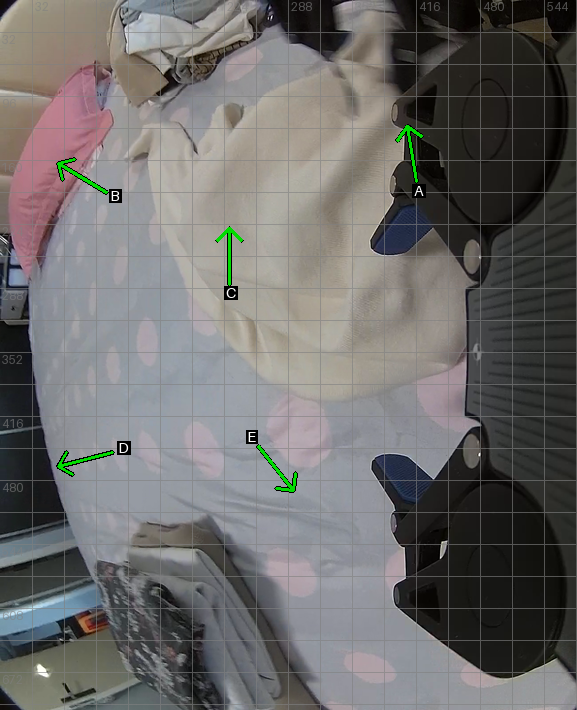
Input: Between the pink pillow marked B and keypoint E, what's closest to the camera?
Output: Keypoint E sits closer.
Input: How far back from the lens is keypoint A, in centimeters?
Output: I'd estimate 7.7 cm.
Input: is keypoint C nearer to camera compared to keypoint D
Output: Yep.
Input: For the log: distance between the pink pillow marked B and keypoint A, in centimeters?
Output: They're about 108.5 cm apart.
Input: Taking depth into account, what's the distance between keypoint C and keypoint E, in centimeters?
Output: I get 24.5 cm.
